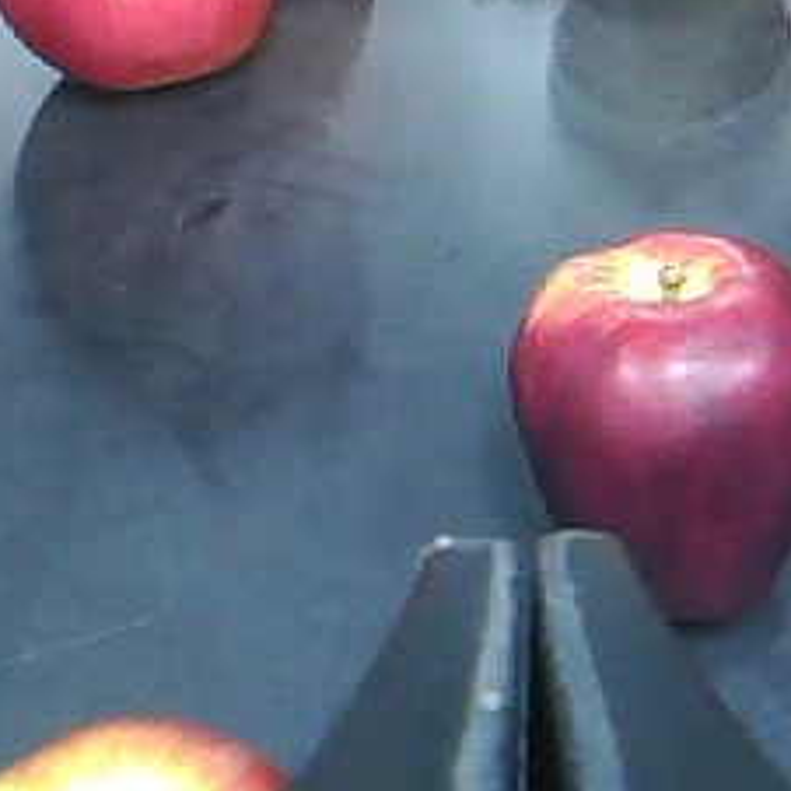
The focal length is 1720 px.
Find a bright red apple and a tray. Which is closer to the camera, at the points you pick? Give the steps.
Bright red apple: pixel (670, 351), depth ≈ 36.4 cm
Tray: pixel (33, 404), depth ≈ 46.7 cm
Compare the depths: 36.4 < 46.7
Answer: bright red apple
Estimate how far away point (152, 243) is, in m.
0.525
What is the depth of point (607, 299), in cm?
38.5
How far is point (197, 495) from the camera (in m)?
0.442
